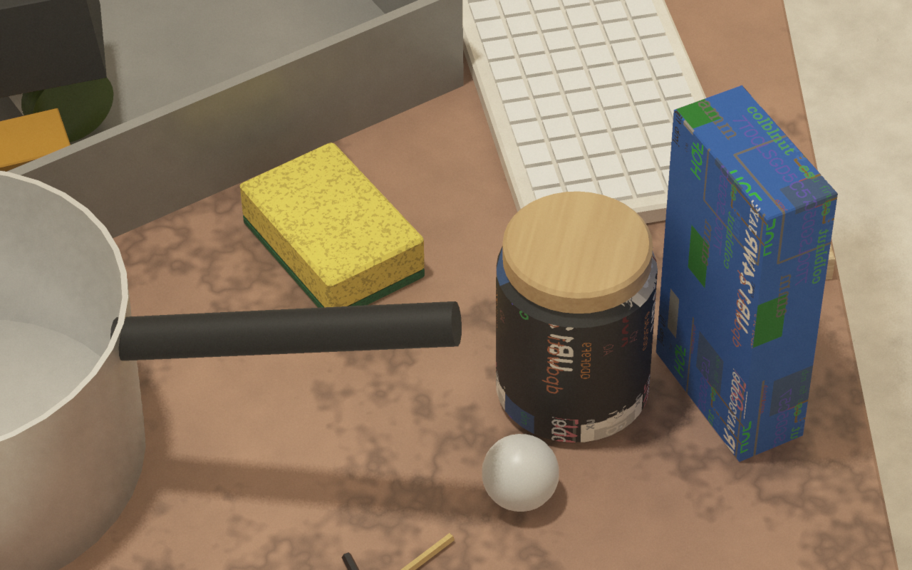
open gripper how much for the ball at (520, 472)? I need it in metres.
0.04

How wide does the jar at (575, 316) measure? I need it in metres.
0.08

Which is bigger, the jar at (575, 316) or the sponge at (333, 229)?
jar

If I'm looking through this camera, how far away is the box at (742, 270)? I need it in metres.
1.20

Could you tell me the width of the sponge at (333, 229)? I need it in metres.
0.07

